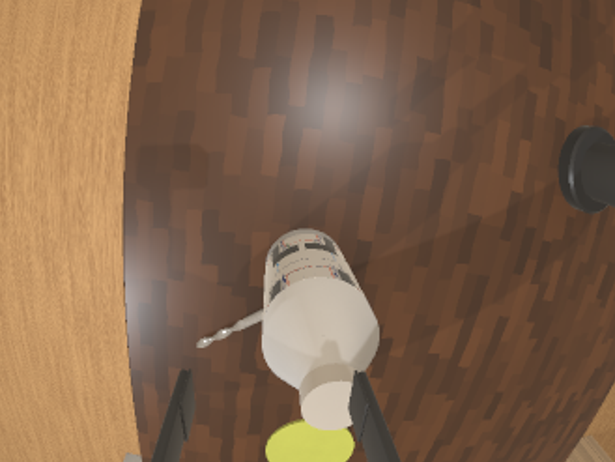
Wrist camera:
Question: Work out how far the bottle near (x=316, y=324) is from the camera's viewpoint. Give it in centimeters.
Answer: 17.7cm.

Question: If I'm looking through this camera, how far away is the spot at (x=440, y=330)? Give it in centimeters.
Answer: 34.7cm.

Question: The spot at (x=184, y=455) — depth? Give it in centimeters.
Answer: 36.9cm.

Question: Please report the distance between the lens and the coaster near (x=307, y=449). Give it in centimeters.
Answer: 37.3cm.

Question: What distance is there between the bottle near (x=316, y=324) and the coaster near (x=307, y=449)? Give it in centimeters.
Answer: 28.2cm.

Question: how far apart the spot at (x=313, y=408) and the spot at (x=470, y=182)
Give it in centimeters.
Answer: 24.6cm.

